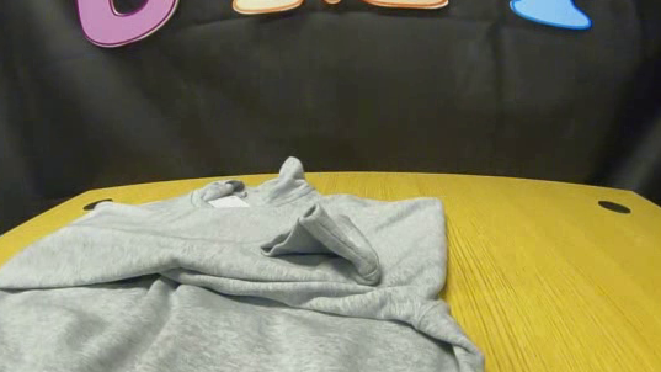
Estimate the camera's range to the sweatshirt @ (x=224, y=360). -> 7.6 in.
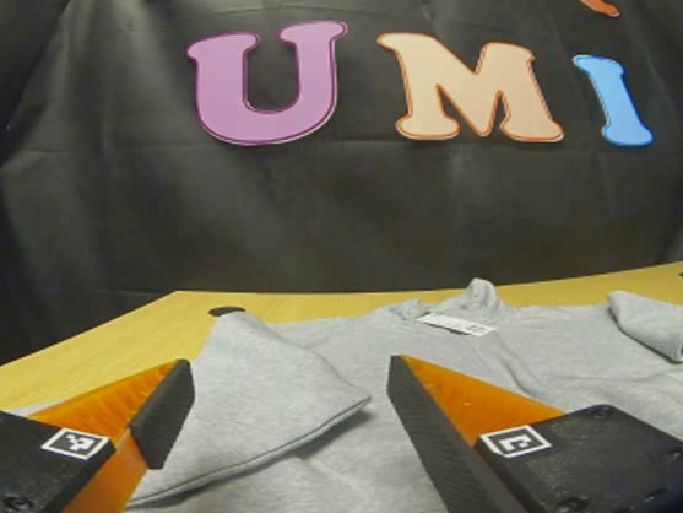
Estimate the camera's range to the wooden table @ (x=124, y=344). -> 14.7 in.
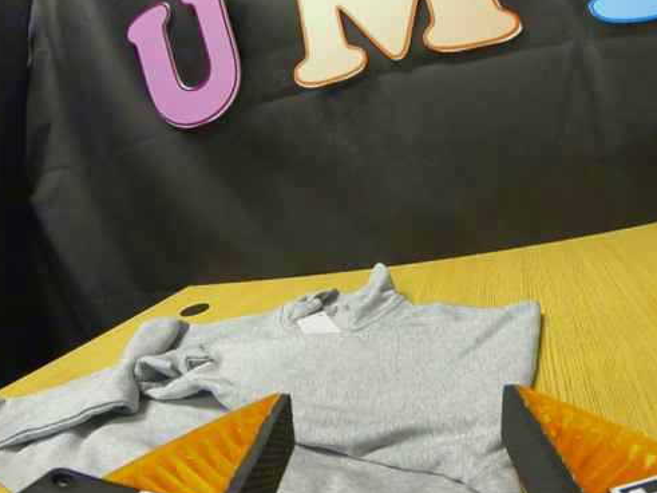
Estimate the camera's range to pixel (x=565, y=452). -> 3.6 in.
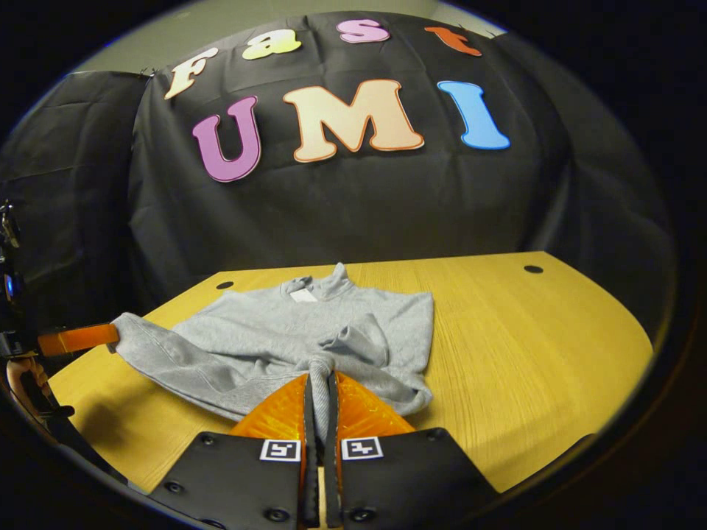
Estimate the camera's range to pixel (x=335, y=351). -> 10.9 in.
